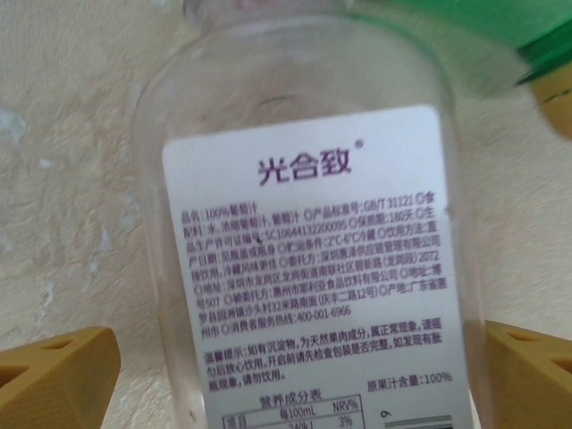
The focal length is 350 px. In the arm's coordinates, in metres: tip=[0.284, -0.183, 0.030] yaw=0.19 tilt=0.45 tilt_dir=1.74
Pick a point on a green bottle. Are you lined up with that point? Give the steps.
Green bottle: at (545, 45)
Where the gripper would land: (285, 339)
Gap right in the image: about 0.053 m
Gap up in the image: about 0.068 m
Image right, in the arm's axes = (cos(yaw), sin(yaw)) = (cos(0.19), sin(0.19)) = (0.982, 0.189)
Image up, in the arm's axes = (-sin(yaw), cos(yaw)) = (-0.189, 0.982)
Move = gap right * image right + gap up * image up = 0.053 * (0.982, 0.189) + 0.068 * (-0.189, 0.982) = (0.039, 0.077) m
Target = tip + move = (0.284, -0.183) + (0.039, 0.077) = (0.323, -0.106) m
Distance to move = sqrt(0.039^2 + 0.077^2) = 0.086 m
Lined up (within 0.02 m)? 0.086 >= 0.02, so no
